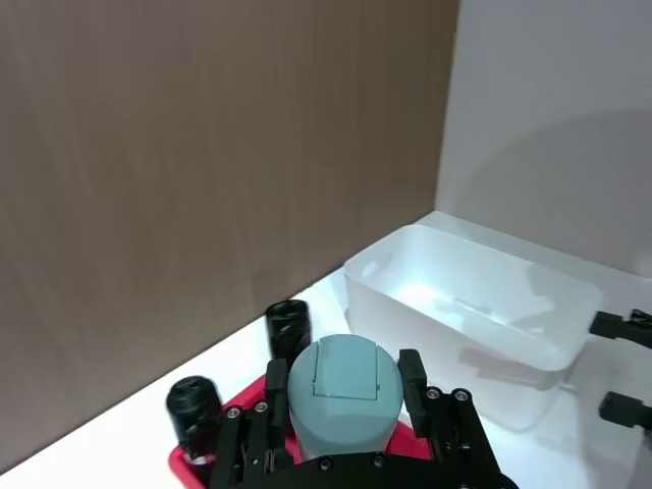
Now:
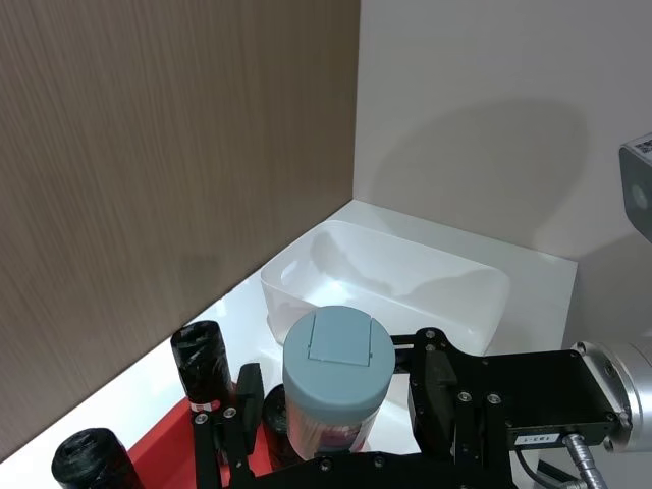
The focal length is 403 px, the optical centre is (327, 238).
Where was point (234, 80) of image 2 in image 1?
[334, 86]
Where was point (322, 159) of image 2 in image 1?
[408, 166]
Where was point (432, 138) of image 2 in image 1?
[524, 149]
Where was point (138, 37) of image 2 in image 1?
[257, 44]
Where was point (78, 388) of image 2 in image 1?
[177, 352]
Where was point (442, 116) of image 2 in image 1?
[536, 128]
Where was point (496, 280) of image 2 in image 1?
[587, 296]
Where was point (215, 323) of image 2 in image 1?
[304, 303]
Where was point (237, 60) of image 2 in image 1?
[338, 67]
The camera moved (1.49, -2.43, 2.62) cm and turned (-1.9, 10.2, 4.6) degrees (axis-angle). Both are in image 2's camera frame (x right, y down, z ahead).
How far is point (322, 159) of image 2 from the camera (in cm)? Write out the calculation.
In image 1: (408, 166)
Lens distortion: small
With the camera's turn undone = (408, 166) rotated by (1.9, -10.2, -4.6) degrees = (329, 150)
Disparity in y = 150 - 159 = -9 px, too small to triangulate
Depth ≈ 82.0 cm
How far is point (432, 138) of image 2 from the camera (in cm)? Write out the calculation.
In image 1: (524, 149)
Lens distortion: small
With the camera's turn undone = (524, 149) rotated by (1.9, -10.2, -4.6) degrees = (435, 129)
Disparity in y = 129 - 138 = -9 px, too small to triangulate
Depth ≈ 80.4 cm
